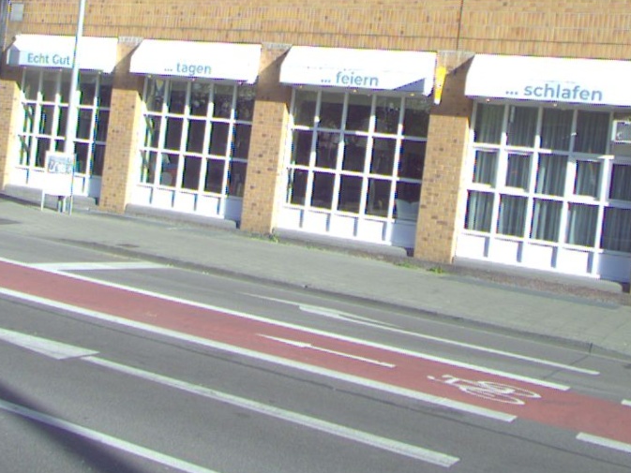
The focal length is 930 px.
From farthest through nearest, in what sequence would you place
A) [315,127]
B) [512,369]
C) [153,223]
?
1. [315,127]
2. [153,223]
3. [512,369]

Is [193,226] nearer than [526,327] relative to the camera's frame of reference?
No

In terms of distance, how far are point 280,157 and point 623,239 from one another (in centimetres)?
676

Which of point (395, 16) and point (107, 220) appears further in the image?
point (107, 220)

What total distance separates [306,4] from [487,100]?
4299mm

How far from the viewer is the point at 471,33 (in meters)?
17.3

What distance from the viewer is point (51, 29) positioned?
2190cm

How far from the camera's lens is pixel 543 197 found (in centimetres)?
1700

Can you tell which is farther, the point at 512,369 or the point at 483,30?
the point at 483,30

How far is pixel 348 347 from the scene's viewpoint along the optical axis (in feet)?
30.9

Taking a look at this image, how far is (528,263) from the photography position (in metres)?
17.2

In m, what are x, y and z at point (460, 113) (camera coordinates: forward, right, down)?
(17.43, 2.68, -2.22)

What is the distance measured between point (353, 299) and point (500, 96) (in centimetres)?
549

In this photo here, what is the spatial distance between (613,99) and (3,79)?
14.6 m

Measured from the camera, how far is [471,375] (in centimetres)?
899

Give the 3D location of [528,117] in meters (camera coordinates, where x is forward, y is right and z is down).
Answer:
(17.32, 3.88, -2.12)

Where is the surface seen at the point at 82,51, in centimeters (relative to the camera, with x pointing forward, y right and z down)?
(2101, -544, -415)

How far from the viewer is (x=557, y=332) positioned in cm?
1237

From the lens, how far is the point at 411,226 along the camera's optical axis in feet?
59.5

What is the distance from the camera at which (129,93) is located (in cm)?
2083

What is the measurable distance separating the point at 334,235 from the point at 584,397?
10480 mm

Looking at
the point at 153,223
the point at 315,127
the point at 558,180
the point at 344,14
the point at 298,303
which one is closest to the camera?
the point at 298,303

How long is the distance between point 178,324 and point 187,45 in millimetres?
11924
